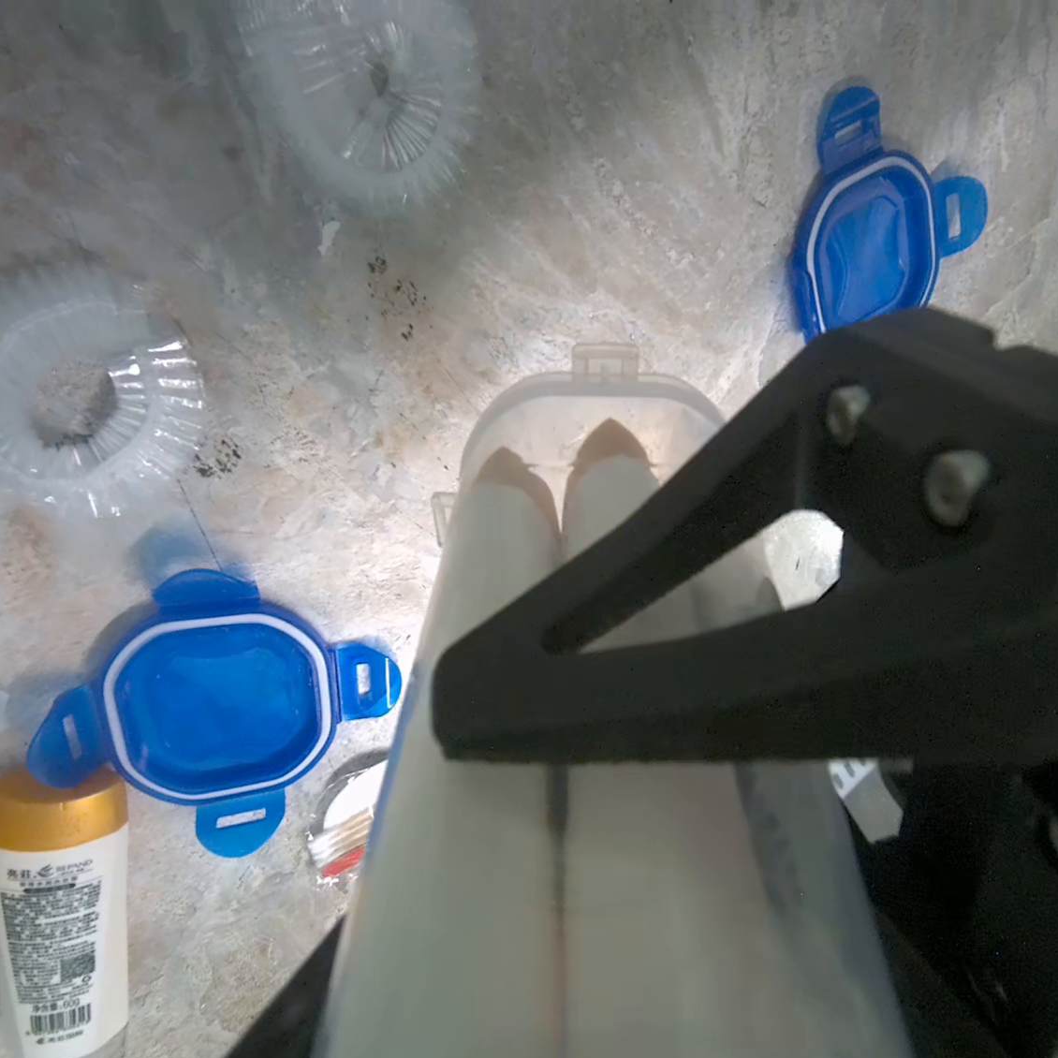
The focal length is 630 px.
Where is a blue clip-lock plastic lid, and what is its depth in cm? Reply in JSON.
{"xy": [211, 712], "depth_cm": 25.2}
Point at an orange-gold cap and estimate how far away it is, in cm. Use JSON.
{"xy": [36, 816], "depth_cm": 22.2}
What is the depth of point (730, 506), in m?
0.084
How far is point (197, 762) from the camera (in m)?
0.257
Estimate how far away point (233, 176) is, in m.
0.203
